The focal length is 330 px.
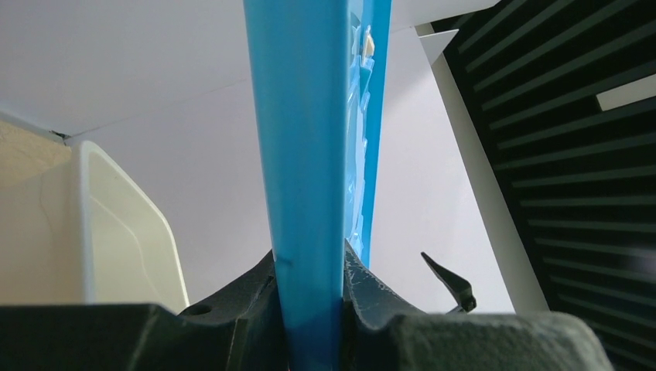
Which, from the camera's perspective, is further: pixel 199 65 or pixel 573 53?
pixel 573 53

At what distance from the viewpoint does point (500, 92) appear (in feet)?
7.201

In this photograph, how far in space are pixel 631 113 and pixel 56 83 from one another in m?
2.146

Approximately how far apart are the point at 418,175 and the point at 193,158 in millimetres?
593

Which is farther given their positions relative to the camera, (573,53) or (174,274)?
(573,53)

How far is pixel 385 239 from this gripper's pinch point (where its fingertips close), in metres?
0.772

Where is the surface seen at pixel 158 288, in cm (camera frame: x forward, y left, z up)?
(48.9, 25.8, -14.7)

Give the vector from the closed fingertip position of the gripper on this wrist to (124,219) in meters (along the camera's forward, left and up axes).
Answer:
(0.342, 0.301, -0.022)

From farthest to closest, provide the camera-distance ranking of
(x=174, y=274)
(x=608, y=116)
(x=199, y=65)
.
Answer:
(x=608, y=116), (x=199, y=65), (x=174, y=274)

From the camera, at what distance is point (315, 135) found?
0.065m

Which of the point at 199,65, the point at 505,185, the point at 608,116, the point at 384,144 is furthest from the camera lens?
the point at 505,185

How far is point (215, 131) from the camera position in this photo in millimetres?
819

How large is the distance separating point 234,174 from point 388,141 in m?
0.413

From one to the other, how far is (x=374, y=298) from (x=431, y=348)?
5.2cm

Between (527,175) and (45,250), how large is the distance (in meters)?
2.549

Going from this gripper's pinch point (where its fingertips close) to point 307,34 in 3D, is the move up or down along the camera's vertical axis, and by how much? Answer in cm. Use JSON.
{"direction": "up", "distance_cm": 5.0}

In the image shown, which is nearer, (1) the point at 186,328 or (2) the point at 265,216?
(1) the point at 186,328

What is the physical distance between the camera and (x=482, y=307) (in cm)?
96.7

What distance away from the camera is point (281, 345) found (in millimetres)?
92

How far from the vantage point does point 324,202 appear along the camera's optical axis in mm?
71

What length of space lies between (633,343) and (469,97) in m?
1.912

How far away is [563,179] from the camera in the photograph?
2.039 meters

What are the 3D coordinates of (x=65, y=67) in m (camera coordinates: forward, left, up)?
(0.531, 0.431, 0.196)

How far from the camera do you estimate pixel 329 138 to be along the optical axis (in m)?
0.065

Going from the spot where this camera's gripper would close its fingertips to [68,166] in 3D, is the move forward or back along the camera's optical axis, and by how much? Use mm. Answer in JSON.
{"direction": "forward", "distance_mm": 201}

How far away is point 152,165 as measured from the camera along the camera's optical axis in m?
0.785

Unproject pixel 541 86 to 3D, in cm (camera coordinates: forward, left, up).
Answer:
(191.5, -121.1, 59.3)
